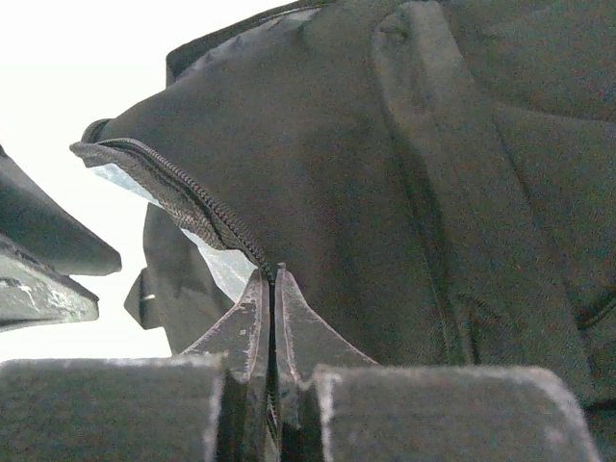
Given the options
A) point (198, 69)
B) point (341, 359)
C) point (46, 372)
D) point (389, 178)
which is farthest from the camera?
point (198, 69)

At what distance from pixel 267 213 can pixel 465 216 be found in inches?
4.19

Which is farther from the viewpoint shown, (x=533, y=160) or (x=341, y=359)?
(x=533, y=160)

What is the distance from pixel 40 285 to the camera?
6.52 inches

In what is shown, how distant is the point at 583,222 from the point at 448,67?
0.336ft

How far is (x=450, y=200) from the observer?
0.205 metres

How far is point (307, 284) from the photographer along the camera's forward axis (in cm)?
22.5

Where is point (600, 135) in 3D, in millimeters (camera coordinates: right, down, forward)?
(137, -45, 205)

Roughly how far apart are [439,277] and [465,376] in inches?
6.99

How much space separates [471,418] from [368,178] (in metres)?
0.211

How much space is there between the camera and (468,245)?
19.9 cm

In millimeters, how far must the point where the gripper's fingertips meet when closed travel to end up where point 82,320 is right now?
96

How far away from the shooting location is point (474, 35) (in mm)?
251

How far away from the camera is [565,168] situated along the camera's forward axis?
201mm

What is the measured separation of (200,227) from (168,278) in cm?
15.9

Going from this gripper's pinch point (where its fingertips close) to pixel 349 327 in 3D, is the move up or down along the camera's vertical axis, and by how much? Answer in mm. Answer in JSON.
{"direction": "down", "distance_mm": 33}

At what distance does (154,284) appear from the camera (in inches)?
12.09

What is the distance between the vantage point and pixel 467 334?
194mm

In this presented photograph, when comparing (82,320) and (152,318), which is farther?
(152,318)

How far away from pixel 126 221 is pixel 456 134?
11.41 inches

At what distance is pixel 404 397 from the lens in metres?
0.033

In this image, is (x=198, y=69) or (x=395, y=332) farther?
(x=198, y=69)

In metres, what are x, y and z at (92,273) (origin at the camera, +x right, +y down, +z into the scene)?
(-0.115, 0.023, 0.212)

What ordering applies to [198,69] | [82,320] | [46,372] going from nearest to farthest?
1. [46,372]
2. [82,320]
3. [198,69]

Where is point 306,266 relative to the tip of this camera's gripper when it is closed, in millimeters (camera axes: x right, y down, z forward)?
(11, 2, 79)

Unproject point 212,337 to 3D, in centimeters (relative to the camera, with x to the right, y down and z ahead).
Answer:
(-2.1, 2.3, 8.7)

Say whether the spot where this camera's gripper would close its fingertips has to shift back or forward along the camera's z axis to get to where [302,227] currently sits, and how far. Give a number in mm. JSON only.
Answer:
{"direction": "forward", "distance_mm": 87}
